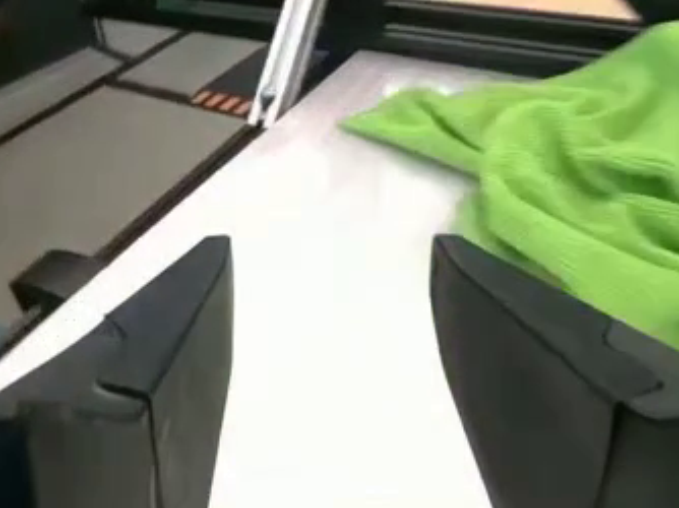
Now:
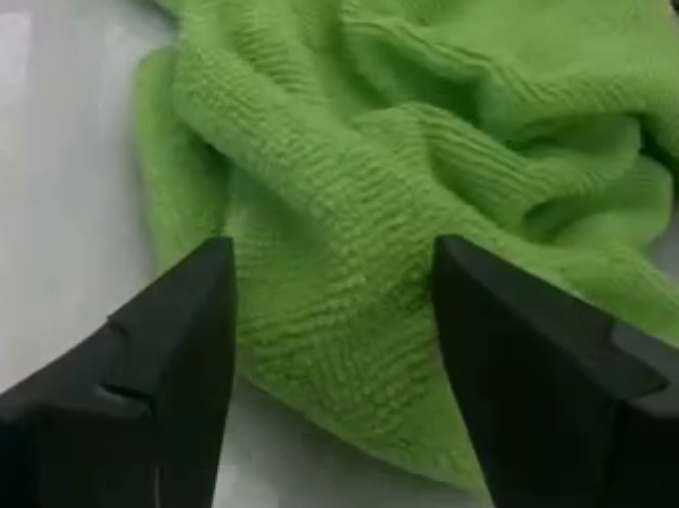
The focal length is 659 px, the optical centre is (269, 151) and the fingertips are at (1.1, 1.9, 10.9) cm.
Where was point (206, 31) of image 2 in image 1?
[497, 185]
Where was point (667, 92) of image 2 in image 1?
out of view
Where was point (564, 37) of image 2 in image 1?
out of view
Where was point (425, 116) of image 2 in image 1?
[631, 201]
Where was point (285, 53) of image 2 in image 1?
[541, 187]
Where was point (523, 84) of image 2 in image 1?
out of view
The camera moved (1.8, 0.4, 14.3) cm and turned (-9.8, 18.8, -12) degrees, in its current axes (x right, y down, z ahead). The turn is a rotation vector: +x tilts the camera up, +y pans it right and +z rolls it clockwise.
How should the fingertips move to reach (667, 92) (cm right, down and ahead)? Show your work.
In image 1: out of view, so can't triangulate
Depth by eye ~ 15.3 cm
Right of the camera = (x - centre x) * depth / focal length = (667 - 269) * 15.3 / 659 = 9.2 cm
Down from the camera = (y - centre y) * depth / focal length = (92 - 151) * 15.3 / 659 = -1.4 cm
From the fingertips = (right, down, depth) - fingertips = (9.2, -1.4, 15.3) - (1.1, 1.9, 10.9) = (8.1, -3.3, 4.4) cm
Between the fingers? no
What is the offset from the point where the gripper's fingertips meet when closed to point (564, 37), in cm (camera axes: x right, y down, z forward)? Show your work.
In image 1: out of view, so can't triangulate
Depth by eye ~ 16.5 cm
Right of the camera = (x - centre x) * depth / focal length = (564 - 269) * 16.5 / 659 = 7.4 cm
Down from the camera = (y - centre y) * depth / focal length = (37 - 151) * 16.5 / 659 = -2.9 cm
From the fingertips = (right, down, depth) - fingertips = (7.4, -2.9, 16.5) - (1.1, 1.9, 10.9) = (6.3, -4.8, 5.6) cm
Between the fingers? no
